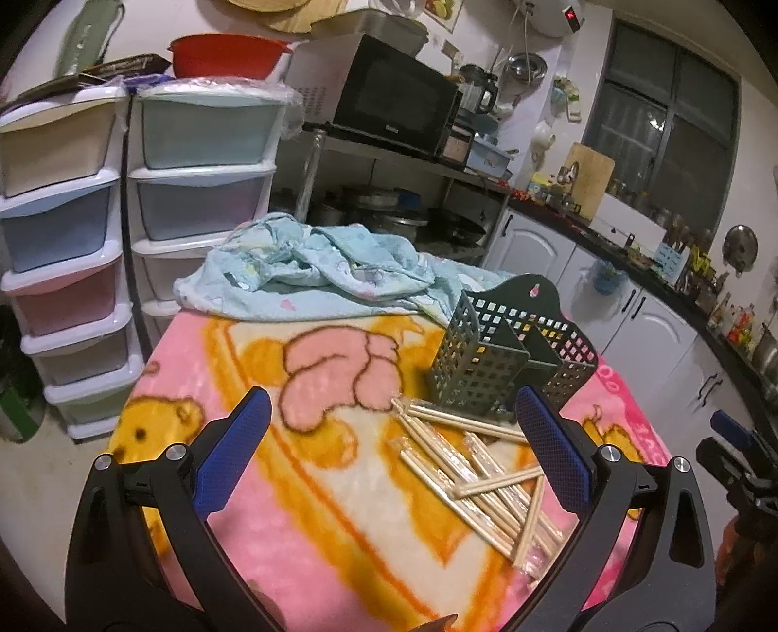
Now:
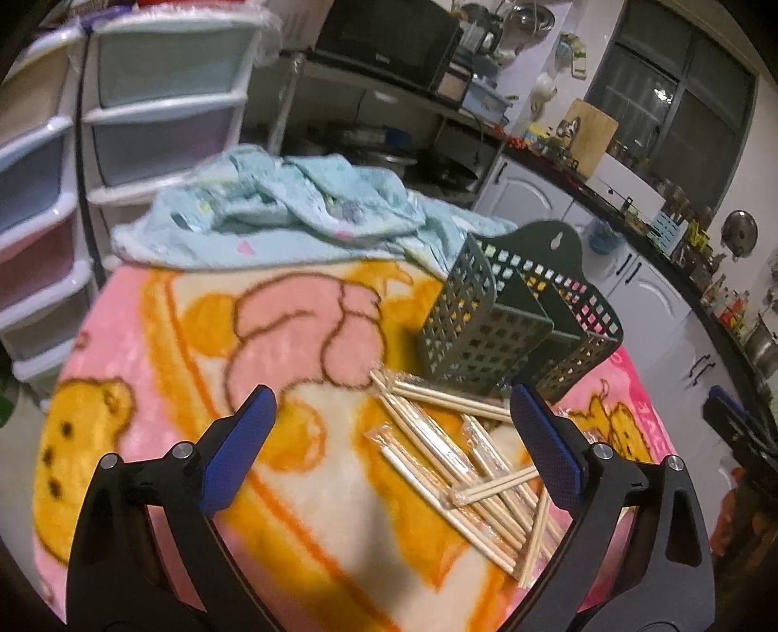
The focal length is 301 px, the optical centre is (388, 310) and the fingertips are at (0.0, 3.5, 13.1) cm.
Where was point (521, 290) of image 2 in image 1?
[505, 331]
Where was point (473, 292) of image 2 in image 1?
[466, 335]
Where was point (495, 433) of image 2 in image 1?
[492, 446]
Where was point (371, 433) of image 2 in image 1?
[392, 442]
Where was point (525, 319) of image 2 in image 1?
[507, 352]
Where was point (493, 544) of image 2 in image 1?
[492, 531]
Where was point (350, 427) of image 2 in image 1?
[376, 438]
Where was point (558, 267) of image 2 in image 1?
[540, 311]
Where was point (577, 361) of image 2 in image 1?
[559, 386]
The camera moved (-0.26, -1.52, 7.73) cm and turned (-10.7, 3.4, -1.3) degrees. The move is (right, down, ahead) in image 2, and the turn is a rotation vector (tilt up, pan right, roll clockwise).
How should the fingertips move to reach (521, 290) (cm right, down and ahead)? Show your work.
Same point in image 1: (505, 331)
Lens distortion: small
With the camera's turn undone = (505, 331) rotated by (10.7, -3.4, 1.3) degrees = (485, 277)
Shift in x = 485 - 521 = -36 px
Pixels from centre = 485 - 388 = 97 px
Depth = (focal length × move right - pixels from centre × move ahead) / shift = (301 × (-0.26) - 97 × 7.73) / (-36) = (-78.26 - 749.81) / (-36) = -828.07 / (-36) = 23.0 cm
Right of the camera ≈ 10.9 cm
Down from the camera ≈ -1.6 cm
From the fingertips = (right, down, depth) - fingertips = (10.9, -1.6, 23.0) - (0.0, 3.5, 13.1) = (10.9, -5.1, 9.9) cm
Is that point where the fingertips would close? no
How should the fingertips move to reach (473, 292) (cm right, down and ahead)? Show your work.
Same point in image 1: (466, 335)
Lens distortion: small
With the camera's turn undone = (466, 335) rotated by (10.7, -3.4, 1.3) degrees = (447, 280)
Shift in x = 447 - 473 = -26 px
Pixels from centre = 447 - 388 = 59 px
Depth = (focal length × move right - pixels from centre × move ahead) / shift = (301 × (-0.26) - 59 × 7.73) / (-26) = (-78.26 - 456.07) / (-26) = -534.33 / (-26) = 20.6 cm
Right of the camera ≈ 6.0 cm
Down from the camera ≈ -1.2 cm
From the fingertips = (right, down, depth) - fingertips = (6.0, -1.2, 20.6) - (0.0, 3.5, 13.1) = (6.0, -4.7, 7.5) cm
Is that point where the fingertips would close? no
